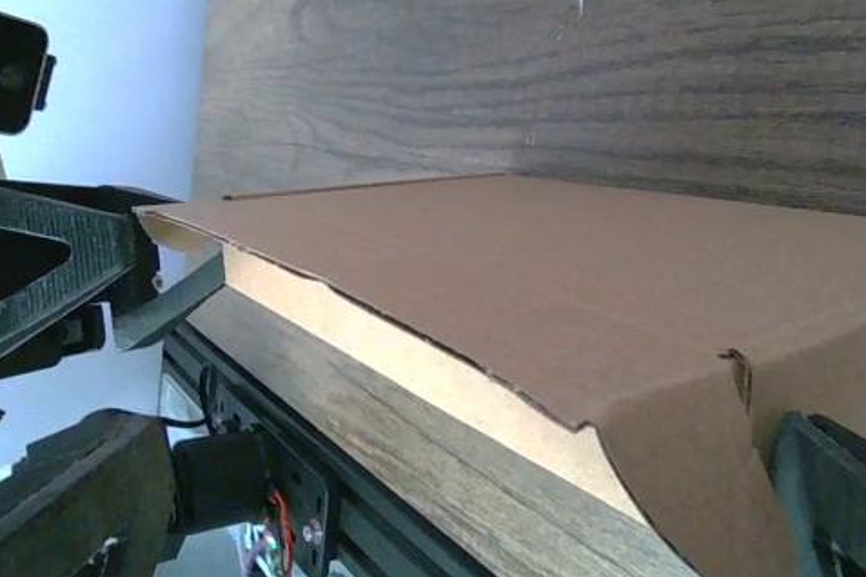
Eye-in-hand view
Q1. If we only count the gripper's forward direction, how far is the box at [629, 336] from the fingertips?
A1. 0.5 inches

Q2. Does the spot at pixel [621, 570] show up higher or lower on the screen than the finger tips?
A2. lower

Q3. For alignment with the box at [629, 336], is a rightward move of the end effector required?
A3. yes

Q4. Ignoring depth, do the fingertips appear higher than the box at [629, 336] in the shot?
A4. no

